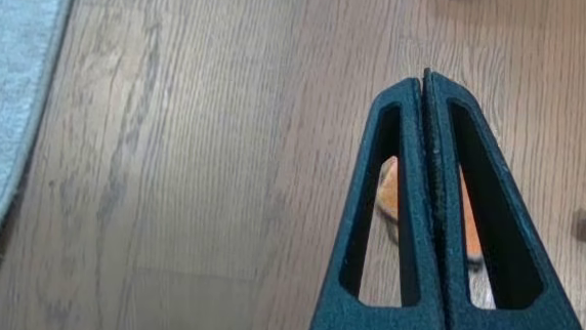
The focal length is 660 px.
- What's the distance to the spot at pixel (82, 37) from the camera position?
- 78.9 cm
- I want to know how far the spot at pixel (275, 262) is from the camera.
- 70.3 cm
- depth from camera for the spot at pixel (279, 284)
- 69.6 cm
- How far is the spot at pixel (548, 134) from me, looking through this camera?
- 70.9 cm
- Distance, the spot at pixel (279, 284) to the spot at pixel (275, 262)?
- 2.2 cm
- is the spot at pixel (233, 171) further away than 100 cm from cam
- no
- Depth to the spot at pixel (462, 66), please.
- 73.2 cm
